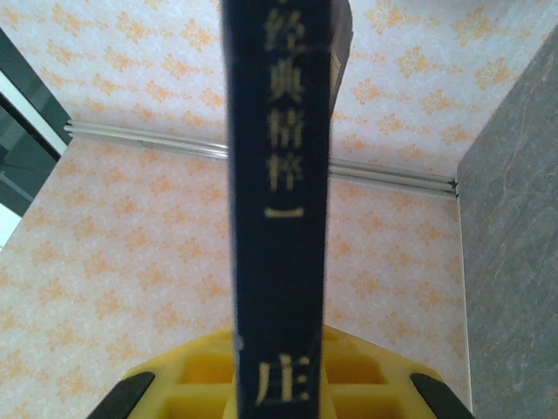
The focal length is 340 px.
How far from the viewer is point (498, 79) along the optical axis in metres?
0.54

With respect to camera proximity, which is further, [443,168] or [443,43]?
[443,168]

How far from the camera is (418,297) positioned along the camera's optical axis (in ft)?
2.19

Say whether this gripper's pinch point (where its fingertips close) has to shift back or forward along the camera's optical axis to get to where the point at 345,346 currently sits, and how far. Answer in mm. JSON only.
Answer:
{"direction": "back", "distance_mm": 19}

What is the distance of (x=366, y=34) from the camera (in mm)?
526

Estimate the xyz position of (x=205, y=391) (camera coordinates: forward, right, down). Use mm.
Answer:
(59, -13, 32)

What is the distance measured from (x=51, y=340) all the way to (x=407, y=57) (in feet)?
2.66

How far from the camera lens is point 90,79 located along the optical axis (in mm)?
737

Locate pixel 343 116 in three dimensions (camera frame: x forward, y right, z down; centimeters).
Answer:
(68.3, 12.1, -18.1)

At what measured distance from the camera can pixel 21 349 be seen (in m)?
0.63

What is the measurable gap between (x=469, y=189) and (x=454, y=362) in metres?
0.32

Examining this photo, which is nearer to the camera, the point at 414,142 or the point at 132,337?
the point at 132,337

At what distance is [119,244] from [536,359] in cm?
73.5

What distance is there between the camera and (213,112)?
749 mm

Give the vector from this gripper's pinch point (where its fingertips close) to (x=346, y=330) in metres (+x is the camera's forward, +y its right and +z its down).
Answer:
(0.546, 0.120, 0.197)

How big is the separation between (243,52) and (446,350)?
71.2 centimetres

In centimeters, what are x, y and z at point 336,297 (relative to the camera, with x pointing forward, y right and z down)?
(67.1, 10.7, 17.8)

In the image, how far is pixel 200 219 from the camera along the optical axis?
76.0 centimetres

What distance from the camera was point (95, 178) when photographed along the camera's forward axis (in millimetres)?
818

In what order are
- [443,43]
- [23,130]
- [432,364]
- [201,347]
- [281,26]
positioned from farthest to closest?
[23,130], [432,364], [443,43], [201,347], [281,26]

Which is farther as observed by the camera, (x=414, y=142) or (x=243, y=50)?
(x=414, y=142)

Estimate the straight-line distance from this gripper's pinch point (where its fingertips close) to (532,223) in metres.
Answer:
0.46

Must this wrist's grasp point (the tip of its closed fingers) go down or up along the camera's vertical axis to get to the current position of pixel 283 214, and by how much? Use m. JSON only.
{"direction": "up", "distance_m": 0.034}

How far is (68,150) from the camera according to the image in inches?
33.96

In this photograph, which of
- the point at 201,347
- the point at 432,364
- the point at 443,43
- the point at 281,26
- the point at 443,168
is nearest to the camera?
the point at 281,26

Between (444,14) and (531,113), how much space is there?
0.18 meters

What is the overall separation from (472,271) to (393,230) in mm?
197
